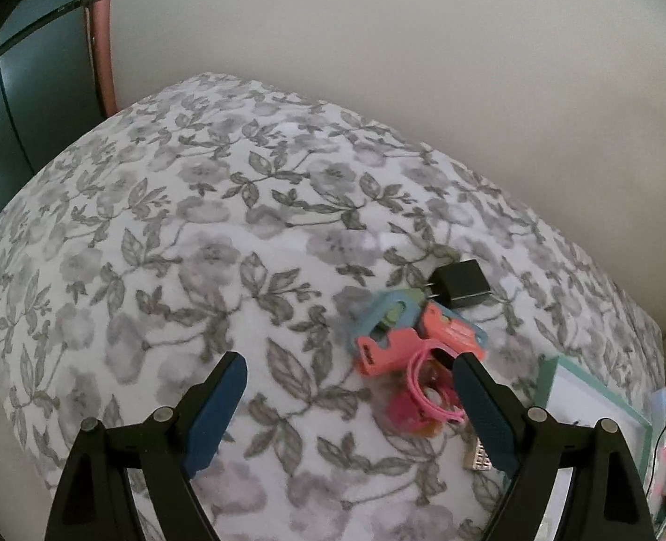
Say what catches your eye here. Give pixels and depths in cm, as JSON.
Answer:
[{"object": "floral grey-and-white bedspread", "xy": [171, 247], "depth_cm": 26.5}]

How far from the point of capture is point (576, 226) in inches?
15.48

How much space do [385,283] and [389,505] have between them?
0.205 meters

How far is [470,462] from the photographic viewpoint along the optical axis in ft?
0.599

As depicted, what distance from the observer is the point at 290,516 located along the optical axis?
153 millimetres

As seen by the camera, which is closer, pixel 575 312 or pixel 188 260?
pixel 188 260

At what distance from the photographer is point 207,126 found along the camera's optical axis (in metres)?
0.401

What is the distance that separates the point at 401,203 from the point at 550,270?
0.240 metres

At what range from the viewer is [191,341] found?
0.219 m

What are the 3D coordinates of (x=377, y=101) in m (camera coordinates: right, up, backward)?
(0.079, 0.313, -0.463)

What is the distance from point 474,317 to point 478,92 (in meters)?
0.367

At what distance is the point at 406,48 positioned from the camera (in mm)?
371

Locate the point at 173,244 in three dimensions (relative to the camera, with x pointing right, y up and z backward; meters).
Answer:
(-0.166, 0.028, -0.267)

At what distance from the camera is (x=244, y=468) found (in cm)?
17.0

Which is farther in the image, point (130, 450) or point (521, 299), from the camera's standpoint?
point (521, 299)

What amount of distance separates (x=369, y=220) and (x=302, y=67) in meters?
0.407

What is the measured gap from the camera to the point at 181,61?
591 mm

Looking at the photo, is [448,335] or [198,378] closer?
[198,378]
